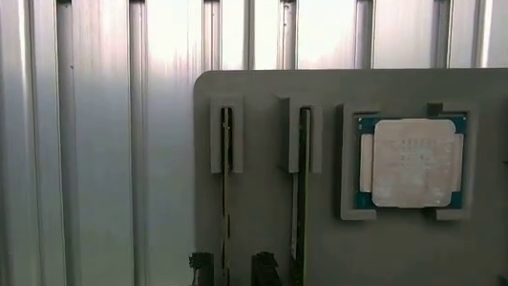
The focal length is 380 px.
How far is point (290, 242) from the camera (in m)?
0.195
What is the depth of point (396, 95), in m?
0.188
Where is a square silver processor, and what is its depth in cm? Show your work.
Location: (413, 174)
Edge pixels: (412, 208), (415, 119)
Size in pixels = √((415 − 412)² + (208 − 119)²) = 89 px
Real size ≈ 4.2 cm
Distance = focal length × real size / size in pixels = 380 × 4.2 / 89 = 17.9 cm
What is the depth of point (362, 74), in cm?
18.9
